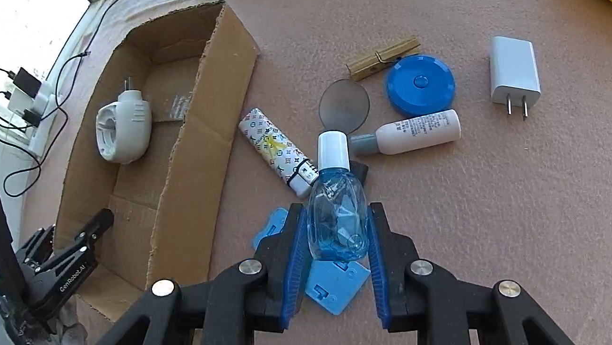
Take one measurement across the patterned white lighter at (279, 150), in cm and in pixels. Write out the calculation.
Real span ≈ 2.3 cm
Edges: (267, 163), (290, 141)
Span in the image = √((290 - 267)² + (163 - 141)²) = 32 px
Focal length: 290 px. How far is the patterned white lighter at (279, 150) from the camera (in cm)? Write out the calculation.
Depth = focal length · real span / span in the image = 290 · 2.3 / 32 = 20.8 cm
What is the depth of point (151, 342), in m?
0.044
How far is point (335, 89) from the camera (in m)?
0.212
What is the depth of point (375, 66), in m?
0.215
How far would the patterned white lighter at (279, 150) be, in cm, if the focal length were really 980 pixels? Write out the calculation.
Depth = focal length · real span / span in the image = 980 · 2.3 / 32 = 70.4 cm
